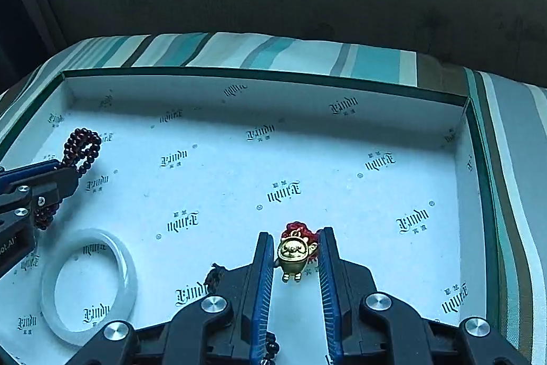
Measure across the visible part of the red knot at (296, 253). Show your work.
Physical span ≈ 2.3 cm
Edges: (290, 277), (304, 223)
Span in pixels = √((304 - 290)² + (277 - 223)²) = 56 px
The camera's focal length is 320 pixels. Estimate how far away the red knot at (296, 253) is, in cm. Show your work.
Distance from the camera = focal length × physical span / span in pixels = 320 × 2.3 / 56 = 13.1 cm
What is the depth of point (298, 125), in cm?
20.4
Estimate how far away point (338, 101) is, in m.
0.192
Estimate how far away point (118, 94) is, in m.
0.226
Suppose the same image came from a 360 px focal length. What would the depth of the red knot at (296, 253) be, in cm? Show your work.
Distance from the camera = focal length × physical span / span in pixels = 360 × 2.3 / 56 = 14.8 cm
